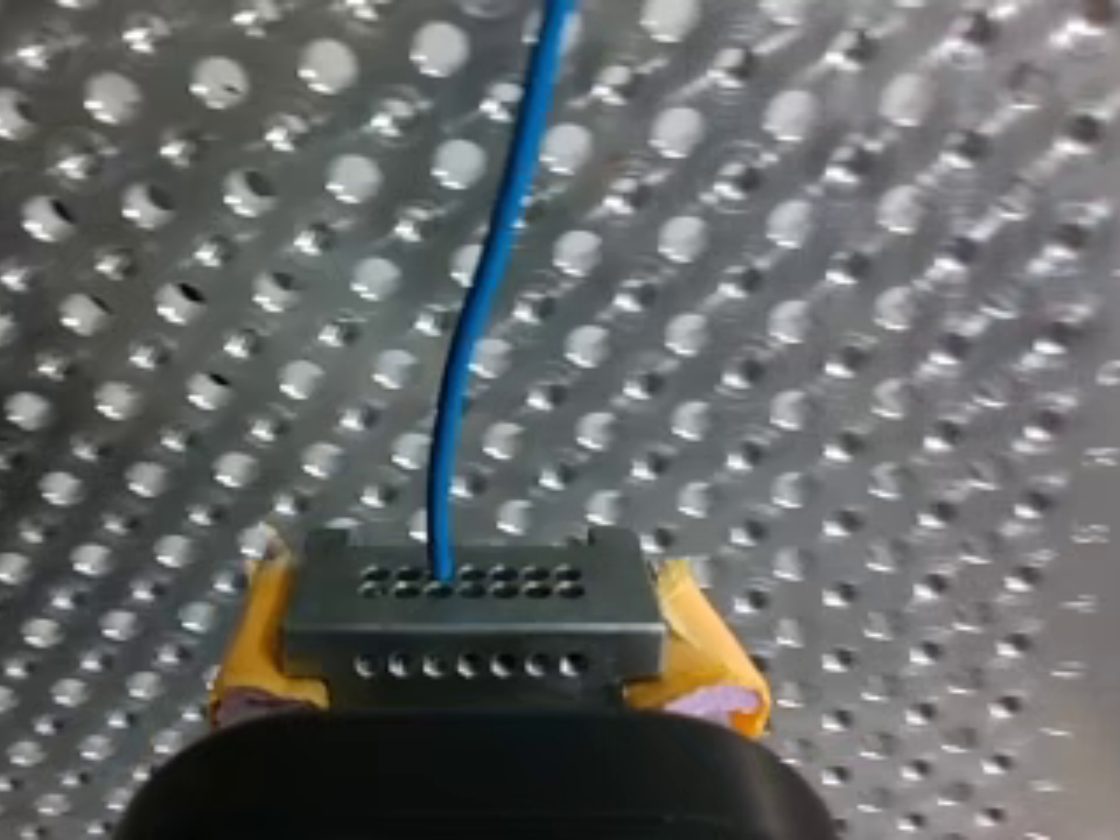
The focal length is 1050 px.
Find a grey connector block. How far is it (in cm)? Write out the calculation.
Pixel: (533, 635)
Endpoints: (284, 621), (659, 616)
Size in pixels = sqrt((659 - 284)^2 + (621 - 616)^2) = 375 px
Actual size ≈ 4.4 cm
Depth = focal length * actual size / size in pixels = 1050 * 4.4 / 375 = 12.3 cm
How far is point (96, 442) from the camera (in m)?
0.231
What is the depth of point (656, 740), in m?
0.087
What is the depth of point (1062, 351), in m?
0.209
